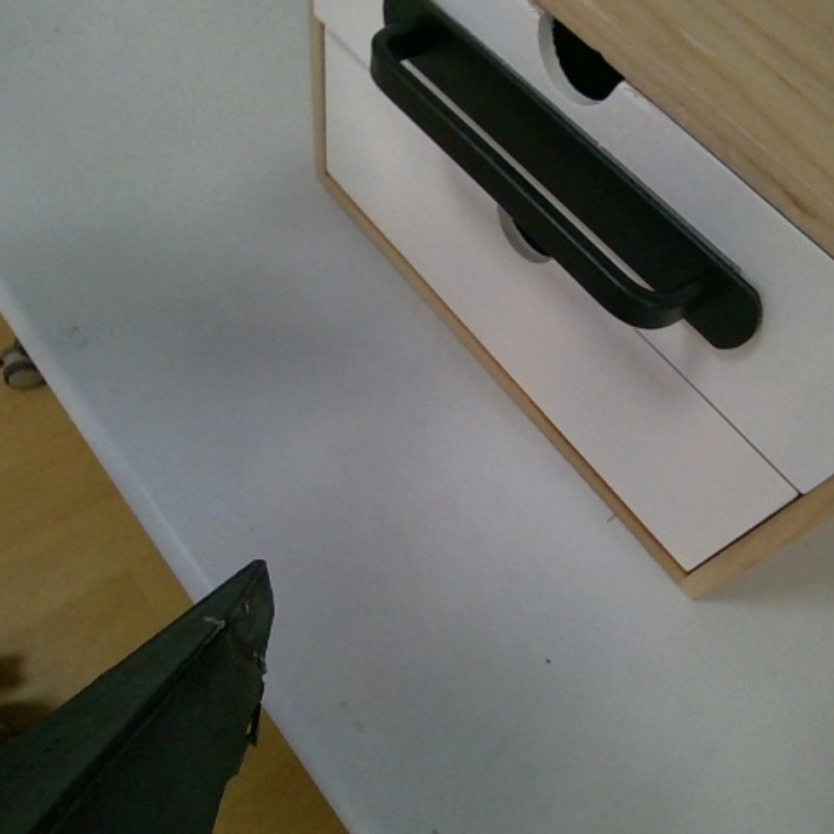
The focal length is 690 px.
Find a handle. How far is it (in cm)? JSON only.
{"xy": [556, 174], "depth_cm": 25.3}
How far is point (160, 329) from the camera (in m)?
0.382
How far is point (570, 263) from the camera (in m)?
0.238
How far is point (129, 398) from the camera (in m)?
0.358
